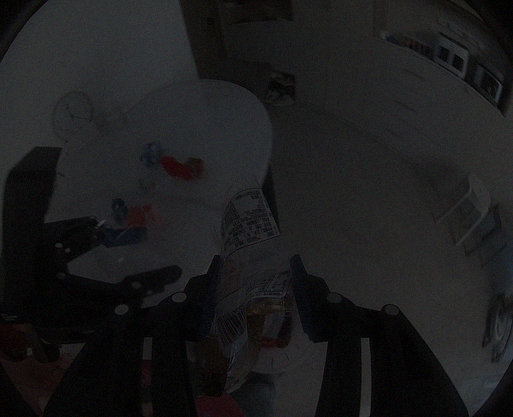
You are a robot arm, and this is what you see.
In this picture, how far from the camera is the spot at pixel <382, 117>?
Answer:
132.2 centimetres
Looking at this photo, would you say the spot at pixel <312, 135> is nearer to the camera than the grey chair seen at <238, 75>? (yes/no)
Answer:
no
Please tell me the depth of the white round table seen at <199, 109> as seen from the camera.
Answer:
58.9 centimetres
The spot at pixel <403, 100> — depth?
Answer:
104.1 centimetres
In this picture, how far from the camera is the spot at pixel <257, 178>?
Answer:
38.2 centimetres
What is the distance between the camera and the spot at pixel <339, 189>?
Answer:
126.1 centimetres
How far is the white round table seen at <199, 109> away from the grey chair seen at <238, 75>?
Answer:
27.3 centimetres
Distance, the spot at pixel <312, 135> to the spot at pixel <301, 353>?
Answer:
164.4 centimetres
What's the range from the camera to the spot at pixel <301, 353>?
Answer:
38.7 centimetres
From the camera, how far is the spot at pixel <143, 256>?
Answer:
31.3 centimetres
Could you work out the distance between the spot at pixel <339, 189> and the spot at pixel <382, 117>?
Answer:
85.3 centimetres
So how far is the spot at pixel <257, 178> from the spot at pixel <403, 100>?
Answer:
155.2 centimetres
